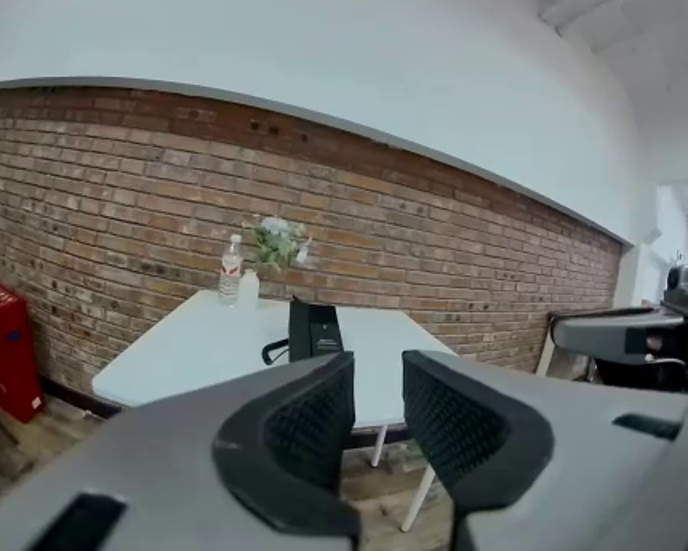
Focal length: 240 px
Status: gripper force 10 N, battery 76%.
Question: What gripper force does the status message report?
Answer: 10 N

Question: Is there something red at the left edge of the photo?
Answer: Yes, there is.

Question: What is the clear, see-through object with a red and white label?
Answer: A plastic bottle

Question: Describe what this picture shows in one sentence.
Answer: A gripper with black fingers is in front of a white table holding a bottle, flowers and a black object, with a brick wall behind.

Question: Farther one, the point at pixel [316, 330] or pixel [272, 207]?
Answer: Pixel [272, 207].

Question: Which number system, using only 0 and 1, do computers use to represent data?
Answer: Binary

